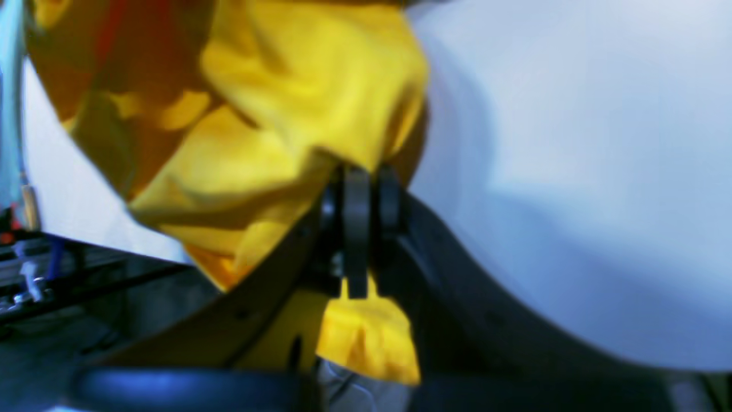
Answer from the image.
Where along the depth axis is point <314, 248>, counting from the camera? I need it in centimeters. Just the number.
8.0
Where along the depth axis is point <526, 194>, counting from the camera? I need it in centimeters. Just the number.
13.2
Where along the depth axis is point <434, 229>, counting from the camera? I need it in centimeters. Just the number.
8.3
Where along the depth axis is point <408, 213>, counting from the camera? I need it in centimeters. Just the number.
9.0
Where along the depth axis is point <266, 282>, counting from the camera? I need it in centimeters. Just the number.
6.7
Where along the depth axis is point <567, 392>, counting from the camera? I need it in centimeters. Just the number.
3.7
